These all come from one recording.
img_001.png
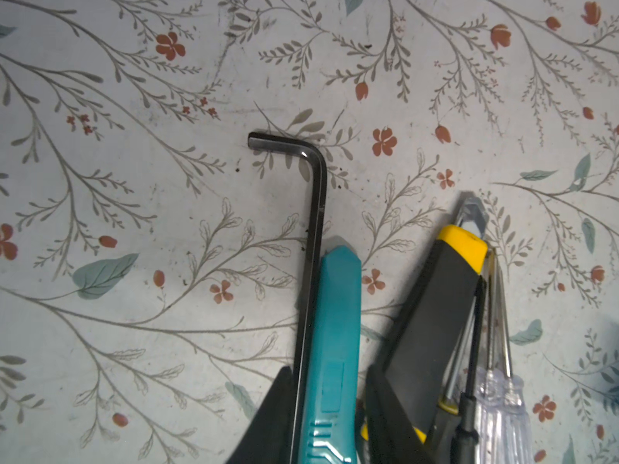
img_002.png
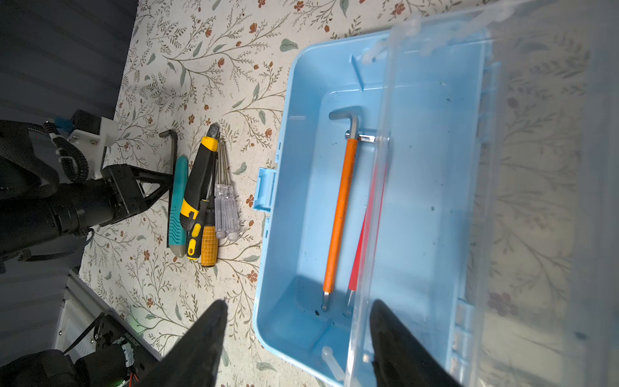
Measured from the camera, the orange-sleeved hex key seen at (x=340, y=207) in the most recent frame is 0.233 m away.
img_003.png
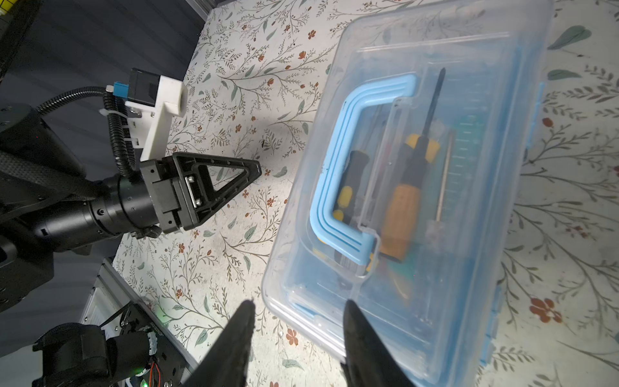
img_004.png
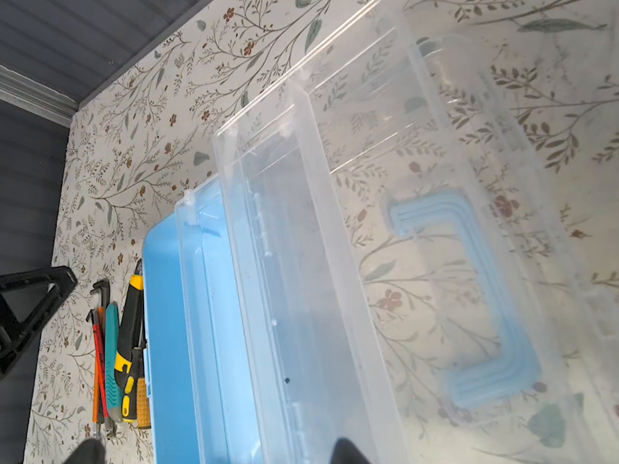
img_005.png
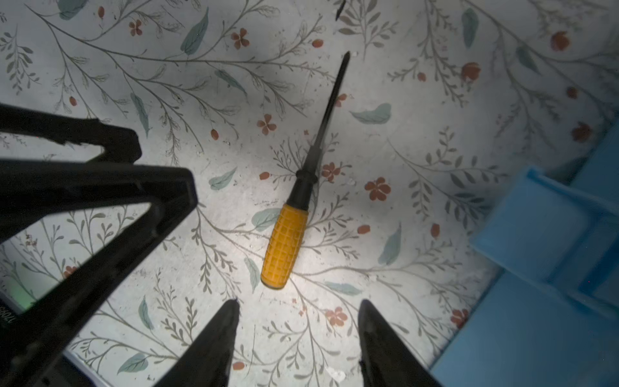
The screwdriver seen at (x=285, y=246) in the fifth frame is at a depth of 0.146 m.
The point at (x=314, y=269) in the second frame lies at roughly 0.252 m from the camera.
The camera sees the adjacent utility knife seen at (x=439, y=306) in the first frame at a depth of 0.144 m.
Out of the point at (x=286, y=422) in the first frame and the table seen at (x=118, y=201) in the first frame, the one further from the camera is the table seen at (x=118, y=201) in the first frame.
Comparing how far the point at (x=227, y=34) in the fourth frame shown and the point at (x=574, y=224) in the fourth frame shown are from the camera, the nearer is the point at (x=574, y=224) in the fourth frame shown.
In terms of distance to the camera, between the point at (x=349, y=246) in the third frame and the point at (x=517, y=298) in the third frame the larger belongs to the point at (x=517, y=298) in the third frame.
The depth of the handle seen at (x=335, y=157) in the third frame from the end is 0.172 m.
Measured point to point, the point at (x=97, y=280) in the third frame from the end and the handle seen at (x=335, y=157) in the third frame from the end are 0.728 m apart.
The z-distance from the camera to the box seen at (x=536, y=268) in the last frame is 0.111 m.
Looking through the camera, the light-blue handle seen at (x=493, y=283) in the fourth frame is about 0.270 m away.
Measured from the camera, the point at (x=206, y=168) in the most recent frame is 0.173 m away.
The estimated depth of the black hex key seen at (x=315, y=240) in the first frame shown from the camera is 0.149 m.
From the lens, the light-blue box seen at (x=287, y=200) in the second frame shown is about 0.225 m away.
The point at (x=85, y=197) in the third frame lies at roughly 0.199 m from the camera.
